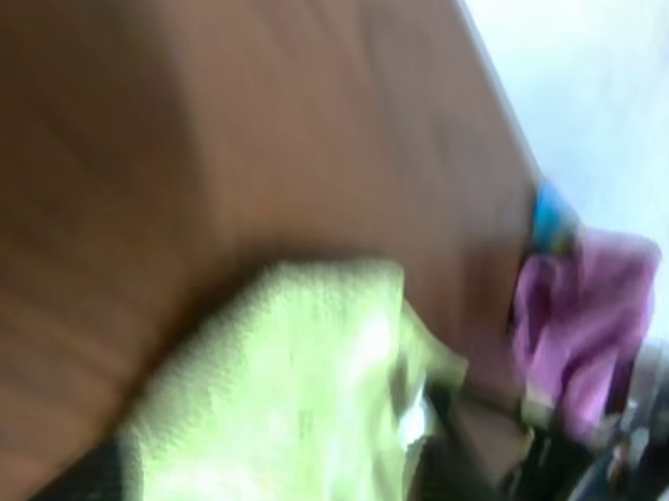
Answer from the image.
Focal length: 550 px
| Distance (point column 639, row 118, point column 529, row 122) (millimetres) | 91 |
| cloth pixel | column 279, row 404 |
